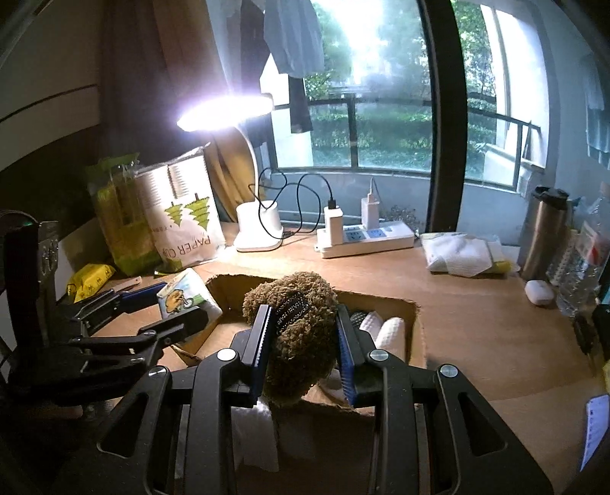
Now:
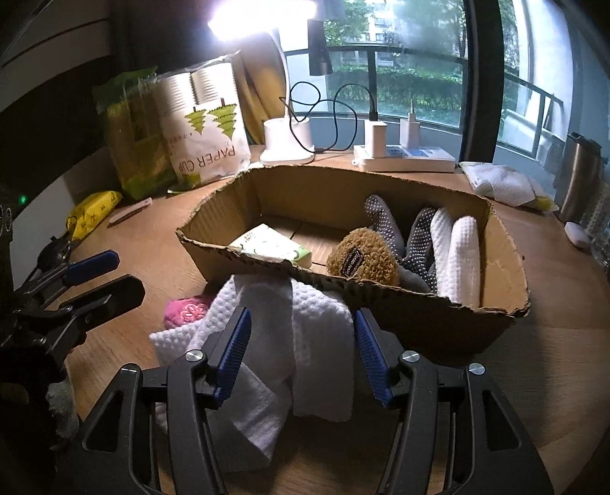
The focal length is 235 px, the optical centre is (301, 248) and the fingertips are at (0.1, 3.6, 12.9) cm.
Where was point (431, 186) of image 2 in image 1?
[362, 295]
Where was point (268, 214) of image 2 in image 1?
[235, 308]
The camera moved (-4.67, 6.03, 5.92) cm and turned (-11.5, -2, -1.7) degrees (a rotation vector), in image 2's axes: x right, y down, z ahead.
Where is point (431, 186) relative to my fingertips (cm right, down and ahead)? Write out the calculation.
Match in image 1: (362, 295)
Lens distortion: too large to triangulate
Depth by eye ≈ 18.6 cm
Right of the camera ≈ 11.9 cm
Down from the camera ≈ -5.7 cm
Offset = (right, down, depth) - fingertips = (11.9, -5.7, 18.6) - (0.1, 3.6, 12.9) = (11.8, -9.3, 5.7) cm
Between the fingers? no
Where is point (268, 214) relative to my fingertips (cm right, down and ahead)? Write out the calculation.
Match in image 1: (235, 308)
Lens distortion: too large to triangulate
Depth by eye ≈ 28.3 cm
Right of the camera ≈ -4.1 cm
Down from the camera ≈ -4.2 cm
Offset = (right, down, depth) - fingertips = (-4.1, -4.2, 28.3) - (0.1, 3.6, 12.9) = (-4.2, -7.8, 15.4) cm
Between the fingers? no
